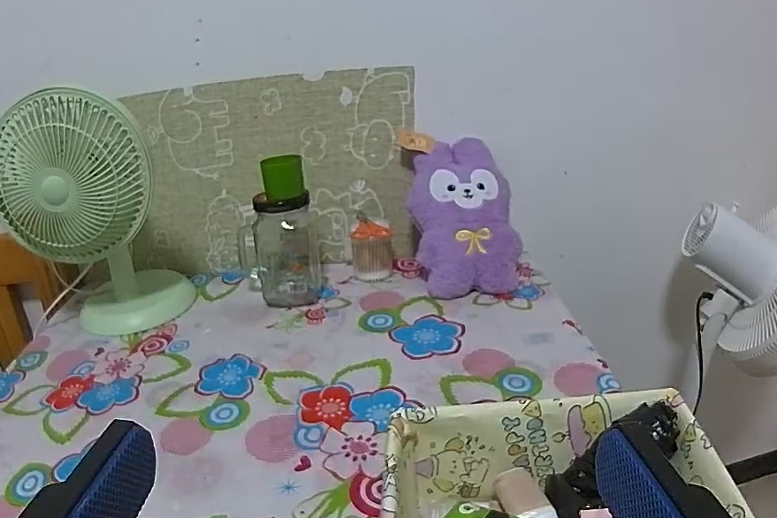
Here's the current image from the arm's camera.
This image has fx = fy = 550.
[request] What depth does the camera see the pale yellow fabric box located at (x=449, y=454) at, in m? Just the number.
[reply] 0.341
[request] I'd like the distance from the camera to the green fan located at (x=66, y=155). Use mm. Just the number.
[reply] 524
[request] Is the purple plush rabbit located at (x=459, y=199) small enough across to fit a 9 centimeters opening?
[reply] No
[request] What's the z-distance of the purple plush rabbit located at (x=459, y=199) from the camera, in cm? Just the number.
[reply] 69.6
